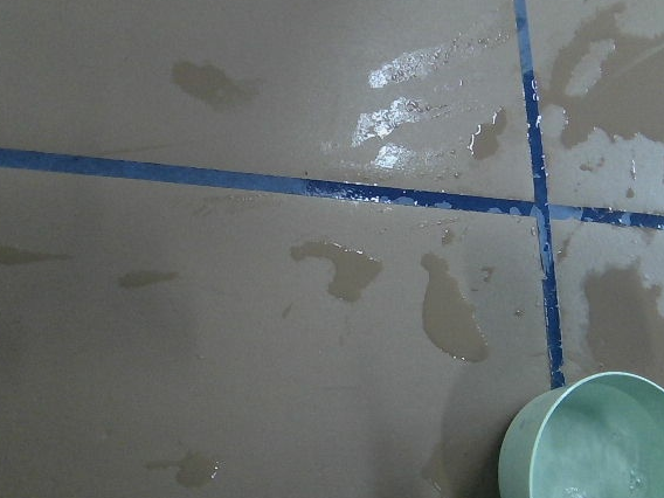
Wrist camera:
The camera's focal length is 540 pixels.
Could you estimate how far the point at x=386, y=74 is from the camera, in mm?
Close to 343 millimeters.

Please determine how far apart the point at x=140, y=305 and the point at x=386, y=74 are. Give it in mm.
My estimate is 203 millimeters.

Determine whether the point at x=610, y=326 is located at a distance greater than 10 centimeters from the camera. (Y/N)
Y

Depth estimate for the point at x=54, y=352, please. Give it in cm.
It's about 25.3 centimeters away.

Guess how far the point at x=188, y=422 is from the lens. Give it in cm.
The point at x=188, y=422 sits about 26.5 centimeters away.

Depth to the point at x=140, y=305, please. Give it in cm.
It's roughly 26.9 centimeters from the lens.

